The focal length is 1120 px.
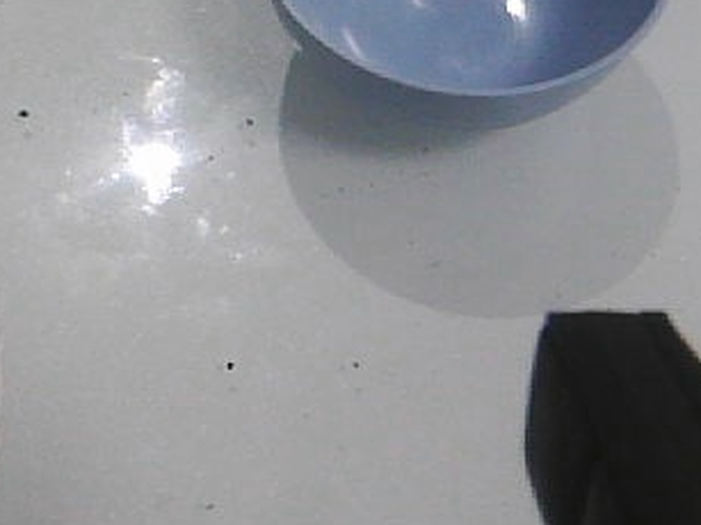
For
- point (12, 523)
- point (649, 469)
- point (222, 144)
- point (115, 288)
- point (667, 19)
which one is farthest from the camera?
point (667, 19)

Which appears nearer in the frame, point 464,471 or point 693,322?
point 464,471

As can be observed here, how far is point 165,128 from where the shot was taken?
382mm

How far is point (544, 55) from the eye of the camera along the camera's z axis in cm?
39.7

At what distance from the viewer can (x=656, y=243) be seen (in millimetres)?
374

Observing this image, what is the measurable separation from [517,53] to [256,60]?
94 millimetres

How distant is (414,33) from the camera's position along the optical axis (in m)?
0.404

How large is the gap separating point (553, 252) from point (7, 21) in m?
0.211

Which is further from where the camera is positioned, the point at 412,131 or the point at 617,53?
the point at 412,131

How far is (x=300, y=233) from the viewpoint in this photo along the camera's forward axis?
36.8cm

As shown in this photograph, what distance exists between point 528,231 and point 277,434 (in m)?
0.107

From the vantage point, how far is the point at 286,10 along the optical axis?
0.337 metres

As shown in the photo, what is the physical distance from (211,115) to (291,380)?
0.329ft

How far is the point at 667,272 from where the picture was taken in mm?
370

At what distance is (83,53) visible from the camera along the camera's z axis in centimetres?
39.3

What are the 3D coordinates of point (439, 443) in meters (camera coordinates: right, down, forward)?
(0.026, 0.052, 0.340)

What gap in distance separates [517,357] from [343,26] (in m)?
0.136

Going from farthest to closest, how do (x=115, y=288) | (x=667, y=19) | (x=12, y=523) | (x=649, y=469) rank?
(x=667, y=19), (x=115, y=288), (x=12, y=523), (x=649, y=469)

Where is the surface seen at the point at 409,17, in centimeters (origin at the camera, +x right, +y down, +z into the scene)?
(2.2, -9.0, 40.8)

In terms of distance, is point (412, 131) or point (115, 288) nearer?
point (115, 288)

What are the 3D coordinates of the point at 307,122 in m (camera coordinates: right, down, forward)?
(-0.015, -0.049, 0.388)

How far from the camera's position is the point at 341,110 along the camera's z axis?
0.391 m
